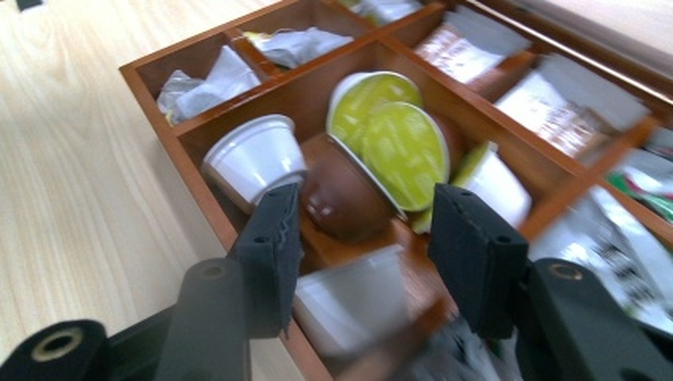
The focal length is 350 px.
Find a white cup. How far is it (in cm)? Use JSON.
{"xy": [253, 162], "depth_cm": 15.5}
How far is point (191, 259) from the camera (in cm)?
17.7
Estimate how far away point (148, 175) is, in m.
0.21
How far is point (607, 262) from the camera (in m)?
0.12
